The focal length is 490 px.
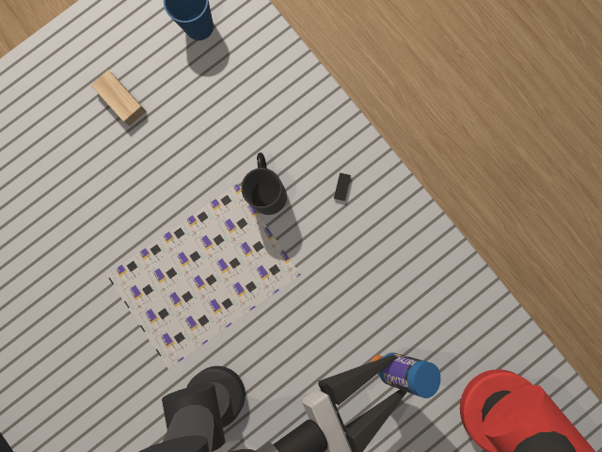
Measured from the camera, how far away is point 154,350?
0.91 meters

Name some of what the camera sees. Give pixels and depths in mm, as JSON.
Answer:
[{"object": "block", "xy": [118, 98], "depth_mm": 925}, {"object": "cup", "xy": [190, 11], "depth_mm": 947}, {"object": "bottle", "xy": [411, 375], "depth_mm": 689}]

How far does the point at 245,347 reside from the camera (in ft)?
2.94

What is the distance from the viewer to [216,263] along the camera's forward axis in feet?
3.00

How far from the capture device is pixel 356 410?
873mm

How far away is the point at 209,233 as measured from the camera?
920mm

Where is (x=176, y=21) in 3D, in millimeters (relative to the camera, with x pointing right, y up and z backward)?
(-221, 362, -870)

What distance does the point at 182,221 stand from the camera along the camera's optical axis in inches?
36.41

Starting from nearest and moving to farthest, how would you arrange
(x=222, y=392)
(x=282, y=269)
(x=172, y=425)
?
(x=172, y=425), (x=222, y=392), (x=282, y=269)

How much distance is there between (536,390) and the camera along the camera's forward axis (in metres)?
0.69

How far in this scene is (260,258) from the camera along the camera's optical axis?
90.9 centimetres

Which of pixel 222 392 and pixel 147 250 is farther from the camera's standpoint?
pixel 147 250

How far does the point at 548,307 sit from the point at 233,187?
1.25 m

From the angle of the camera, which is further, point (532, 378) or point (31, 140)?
point (31, 140)

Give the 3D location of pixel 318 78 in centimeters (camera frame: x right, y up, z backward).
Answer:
(3.4, 28.4, -93.6)

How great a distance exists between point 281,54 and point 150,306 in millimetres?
540

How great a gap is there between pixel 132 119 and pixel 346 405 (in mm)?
665

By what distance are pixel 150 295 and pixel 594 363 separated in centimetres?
147.7
